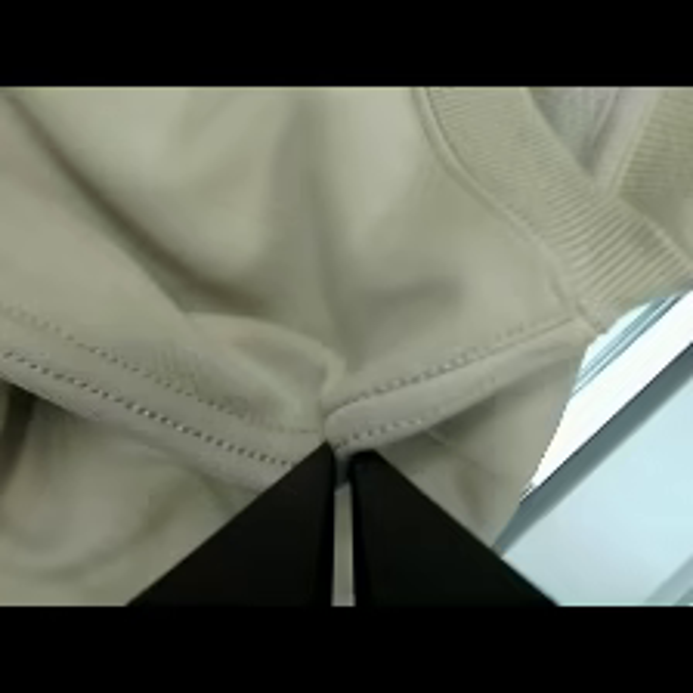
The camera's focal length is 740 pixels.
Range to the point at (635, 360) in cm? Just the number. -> 27.2
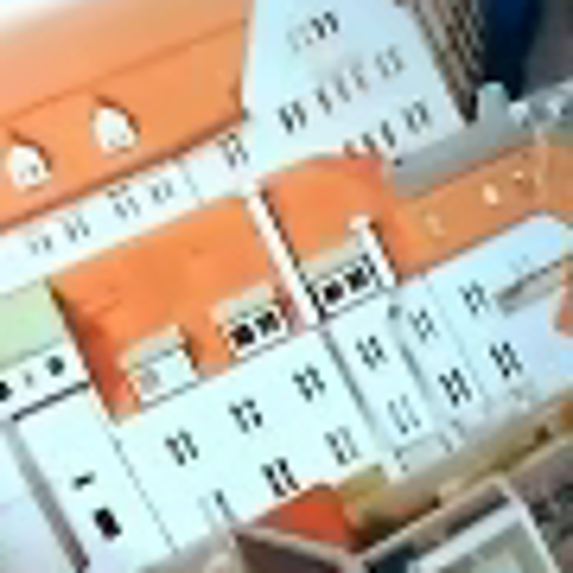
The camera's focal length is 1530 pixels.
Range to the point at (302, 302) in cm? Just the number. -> 45.5
